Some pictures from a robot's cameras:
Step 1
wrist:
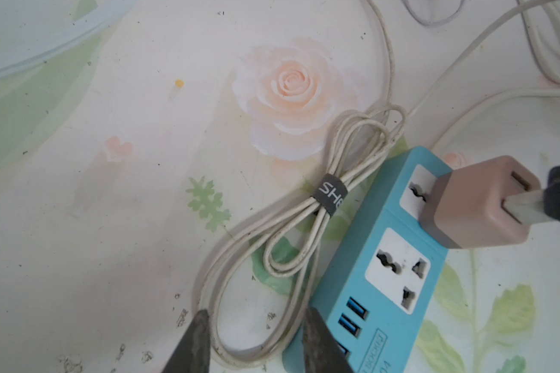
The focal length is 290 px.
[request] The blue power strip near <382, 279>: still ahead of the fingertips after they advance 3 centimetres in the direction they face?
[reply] Yes
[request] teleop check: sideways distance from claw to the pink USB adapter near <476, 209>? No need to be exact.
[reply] 11 centimetres right, more or less.
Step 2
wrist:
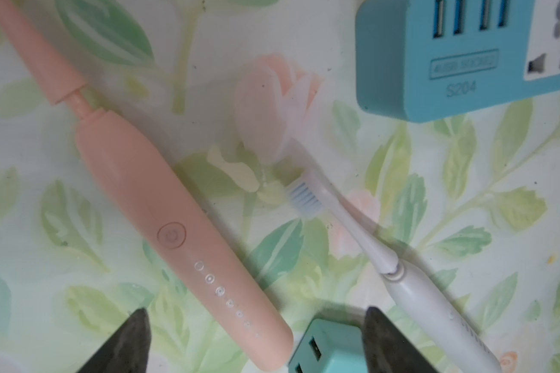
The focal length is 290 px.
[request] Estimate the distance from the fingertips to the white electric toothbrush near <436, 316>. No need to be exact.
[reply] Something like 13 centimetres.
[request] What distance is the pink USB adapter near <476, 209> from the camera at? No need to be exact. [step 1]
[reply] Maybe 15 centimetres.
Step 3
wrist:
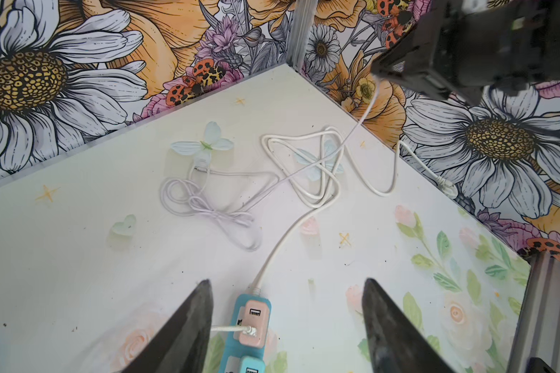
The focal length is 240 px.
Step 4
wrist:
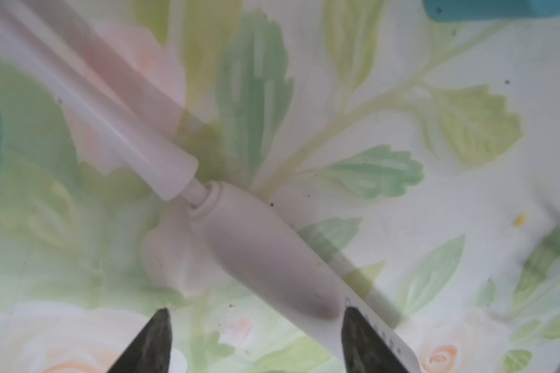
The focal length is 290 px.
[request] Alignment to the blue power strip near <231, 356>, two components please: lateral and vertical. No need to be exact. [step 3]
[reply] Shift it 7 centimetres left and 24 centimetres down.
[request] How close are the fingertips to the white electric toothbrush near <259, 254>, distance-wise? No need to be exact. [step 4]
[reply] roughly 3 centimetres
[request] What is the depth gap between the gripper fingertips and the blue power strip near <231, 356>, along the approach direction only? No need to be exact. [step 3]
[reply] Estimated 9 centimetres.
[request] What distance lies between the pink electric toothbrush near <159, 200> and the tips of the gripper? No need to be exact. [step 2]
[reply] I'd put it at 5 centimetres.
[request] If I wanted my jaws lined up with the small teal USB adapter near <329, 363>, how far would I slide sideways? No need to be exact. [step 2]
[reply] Probably 4 centimetres right.
